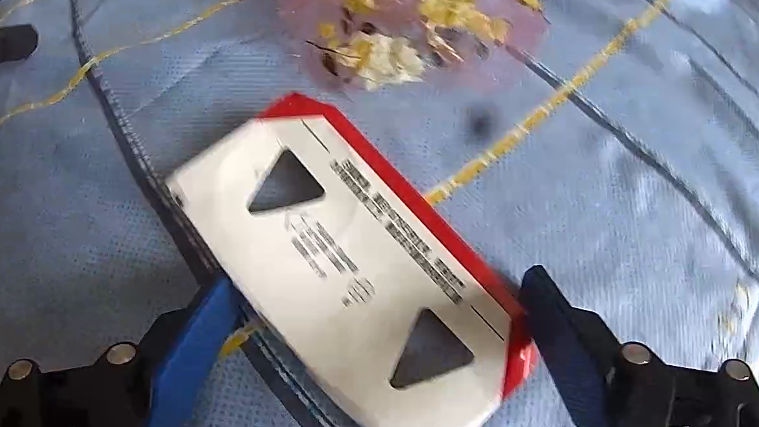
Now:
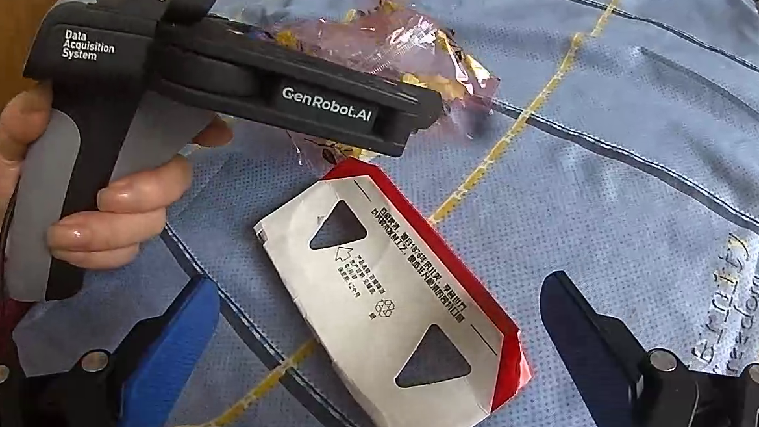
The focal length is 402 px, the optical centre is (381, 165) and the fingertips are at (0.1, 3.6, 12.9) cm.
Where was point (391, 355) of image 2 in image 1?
[379, 351]
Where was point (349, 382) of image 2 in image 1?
[323, 382]
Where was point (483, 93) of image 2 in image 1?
[523, 48]
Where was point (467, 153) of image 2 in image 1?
[499, 112]
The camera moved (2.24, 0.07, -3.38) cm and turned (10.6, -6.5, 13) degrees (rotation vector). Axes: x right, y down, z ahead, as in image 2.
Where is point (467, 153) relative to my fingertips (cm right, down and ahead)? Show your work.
In image 1: (499, 112)
Lens distortion: small
Corrected for the turn = (499, 112) rotated by (-10.6, 6.5, -13) degrees = (541, 154)
Parallax in x = 541 - 467 = 74 px
Pixels from centre = 541 - 381 = 160 px
Depth = (focal length * move right - pixels from centre * move ahead) / parallax = (402 * 2.24 - 160 * (-3.38)) / 74 = (900.48 - (-540.8)) / 74 = 1441.28 / 74 = 19.5 cm
Right of the camera = (x - centre x) * depth / focal length = (467 - 381) * 19.5 / 402 = 4.2 cm
Down from the camera = (y - centre y) * depth / focal length = (153 - 165) * 19.5 / 402 = -0.6 cm
Offset = (right, down, depth) - fingertips = (4.2, -0.6, 19.5) - (0.1, 3.6, 12.9) = (4.1, -4.2, 6.6) cm
Between the fingers? no
